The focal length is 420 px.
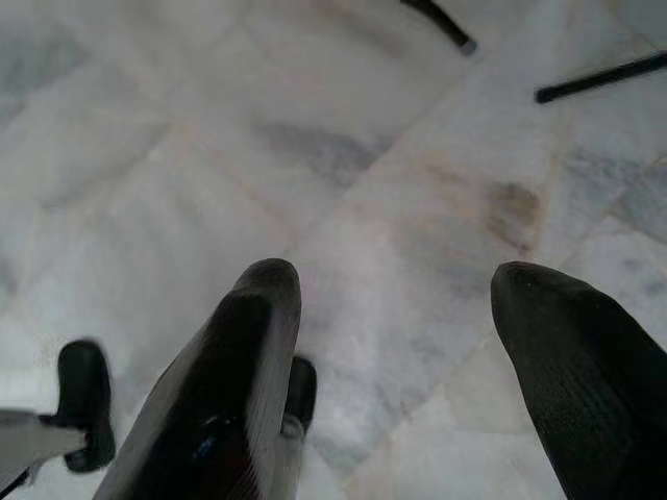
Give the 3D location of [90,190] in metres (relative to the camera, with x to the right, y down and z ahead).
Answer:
(-0.395, -0.093, 0.670)

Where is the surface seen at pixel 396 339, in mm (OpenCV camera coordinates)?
(95, 142, 651)

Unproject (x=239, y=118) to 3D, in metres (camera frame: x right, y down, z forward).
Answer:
(-0.156, -0.210, 0.678)

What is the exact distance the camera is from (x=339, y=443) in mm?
641

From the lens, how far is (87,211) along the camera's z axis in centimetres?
66.7

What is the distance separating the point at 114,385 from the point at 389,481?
45.0 centimetres

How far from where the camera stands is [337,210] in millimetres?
667

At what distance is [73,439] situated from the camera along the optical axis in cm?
58.1

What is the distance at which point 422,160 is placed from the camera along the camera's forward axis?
26.48 inches

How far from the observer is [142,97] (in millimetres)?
686

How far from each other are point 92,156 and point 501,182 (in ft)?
2.175

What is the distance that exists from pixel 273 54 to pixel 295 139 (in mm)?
152

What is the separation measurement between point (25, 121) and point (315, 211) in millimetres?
501

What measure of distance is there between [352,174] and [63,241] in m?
0.475

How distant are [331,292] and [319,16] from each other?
465 mm

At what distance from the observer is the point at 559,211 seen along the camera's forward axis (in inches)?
26.36

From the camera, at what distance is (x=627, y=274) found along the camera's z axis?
2.184ft

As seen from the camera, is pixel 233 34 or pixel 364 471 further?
pixel 233 34

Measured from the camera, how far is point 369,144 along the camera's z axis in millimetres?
674
